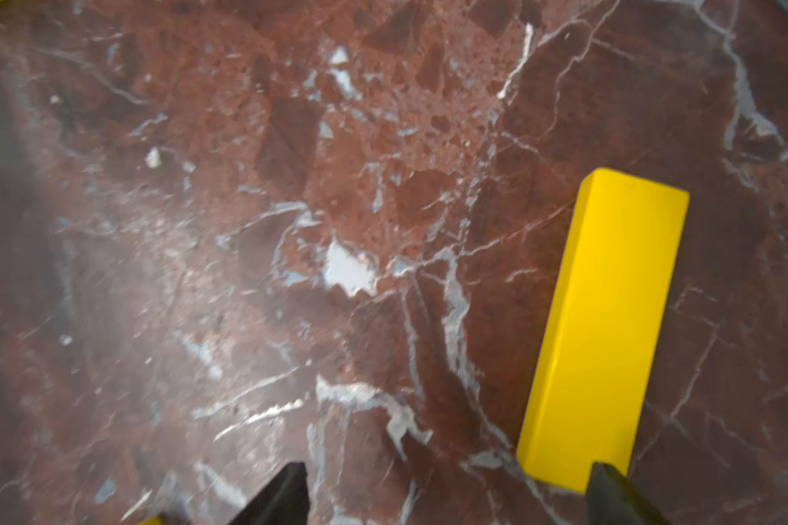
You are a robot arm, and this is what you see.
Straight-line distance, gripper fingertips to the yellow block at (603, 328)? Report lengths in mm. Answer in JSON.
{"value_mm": 59}

